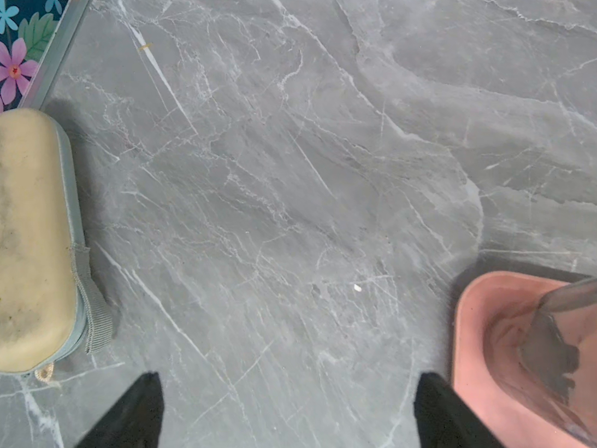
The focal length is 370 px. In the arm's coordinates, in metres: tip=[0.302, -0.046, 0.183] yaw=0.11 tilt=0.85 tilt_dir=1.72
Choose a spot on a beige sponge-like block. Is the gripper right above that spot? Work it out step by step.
Beige sponge-like block: pixel (16, 217)
Going straight down, the gripper lands at: (300, 363)
Error right in the picture ≈ -0.192 m
Error up in the picture ≈ 0.090 m
Picture right, in the arm's axes = (cos(yaw), sin(yaw)) = (cos(0.11), sin(0.11)) = (0.994, 0.110)
Picture up, in the arm's axes = (-sin(yaw), cos(yaw)) = (-0.110, 0.994)
Move = error right × picture right + error up × picture up = -0.192 × (0.994, 0.110) + 0.090 × (-0.110, 0.994) = (-0.201, 0.068) m
New position = tip + move = (0.302, -0.046) + (-0.201, 0.068) = (0.101, 0.022) m
Distance to move = √((-0.201)² + 0.068²) = 0.212 m
Lined up (within 0.02 m)? 0.212 ≥ 0.02, so no
